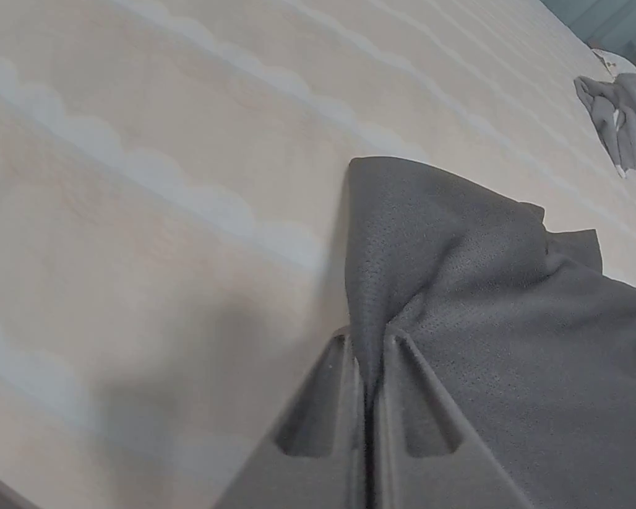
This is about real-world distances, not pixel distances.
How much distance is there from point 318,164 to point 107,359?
0.109 meters

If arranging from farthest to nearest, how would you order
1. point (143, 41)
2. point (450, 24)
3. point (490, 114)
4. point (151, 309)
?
point (450, 24) > point (490, 114) > point (143, 41) > point (151, 309)

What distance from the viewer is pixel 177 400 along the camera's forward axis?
0.096 m

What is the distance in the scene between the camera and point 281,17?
0.530ft

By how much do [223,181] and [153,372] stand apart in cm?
7.1

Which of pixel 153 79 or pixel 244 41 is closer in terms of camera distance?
pixel 153 79

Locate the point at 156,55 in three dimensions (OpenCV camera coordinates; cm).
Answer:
(-7.8, -8.5, 12.3)

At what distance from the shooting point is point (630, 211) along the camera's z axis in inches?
12.49

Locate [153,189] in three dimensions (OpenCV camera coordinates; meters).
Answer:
(-0.060, -0.021, 0.110)

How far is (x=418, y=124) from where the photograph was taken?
7.09 inches

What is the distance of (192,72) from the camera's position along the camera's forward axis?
128mm

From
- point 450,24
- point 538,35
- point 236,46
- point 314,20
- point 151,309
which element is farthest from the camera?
point 538,35

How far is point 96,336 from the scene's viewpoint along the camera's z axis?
0.092 m

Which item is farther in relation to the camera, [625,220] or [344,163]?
[625,220]

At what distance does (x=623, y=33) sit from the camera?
88.7 centimetres

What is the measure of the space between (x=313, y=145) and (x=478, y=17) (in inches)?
14.41

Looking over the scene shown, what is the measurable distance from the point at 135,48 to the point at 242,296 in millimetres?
119

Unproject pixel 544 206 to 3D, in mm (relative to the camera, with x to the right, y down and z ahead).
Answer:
(177, -30, 213)

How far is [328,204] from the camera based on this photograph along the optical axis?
0.452 ft

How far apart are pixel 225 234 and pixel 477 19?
1.354ft

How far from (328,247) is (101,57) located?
13.0 centimetres

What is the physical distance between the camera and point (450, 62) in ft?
0.738

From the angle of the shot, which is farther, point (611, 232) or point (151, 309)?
point (611, 232)
